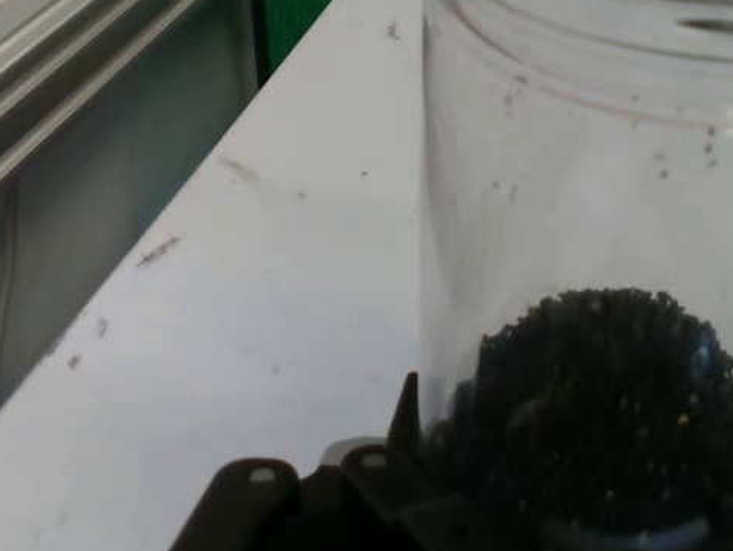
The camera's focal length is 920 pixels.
Query: Judging from the image, how far is the surface at <209, 409> from the surface at <57, 83>? Give it in cm. Roughly is fine.
Result: I'd say 27 cm.
Query: Judging from the image, how far is the surface at <295, 5> from the surface at <146, 366>? Give it in cm. Roughly is fine.
Result: I'd say 49 cm.
Query: Judging from the image, how far is the surface at <63, 336> from the surface at <78, 184>? Give it in cm. Roughly is fine.
Result: I'd say 36 cm.
Query: How far back from the lens is the surface at <365, 280>? Give it in cm. Roughly is fine.
Result: The surface at <365, 280> sits about 33 cm away.
Query: Is the surface at <57, 83> nearer to the point the photo was taken from than the surface at <63, 336>?
Result: No
Query: I need to know which of the surface at <146, 366> and the surface at <295, 5> is farther from the camera.
Result: the surface at <295, 5>
Query: Report the depth value at the surface at <209, 409>. Give it in cm. Roughly is fine.
Result: The depth is 29 cm.
Query: In this picture, how far from the camera is the surface at <78, 184>? Give it in cm. Roughly is fine.
Result: Looks like 65 cm.
